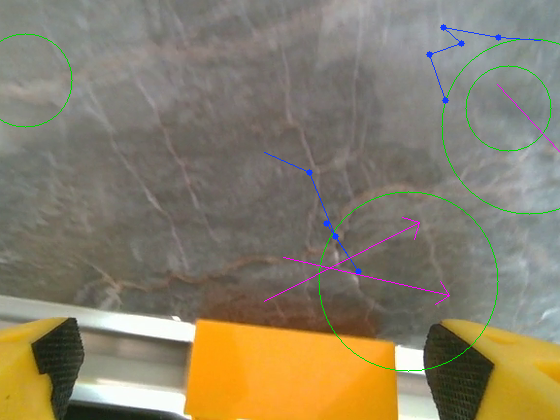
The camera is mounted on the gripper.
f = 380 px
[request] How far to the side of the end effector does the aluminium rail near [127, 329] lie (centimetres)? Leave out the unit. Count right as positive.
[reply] -3.2
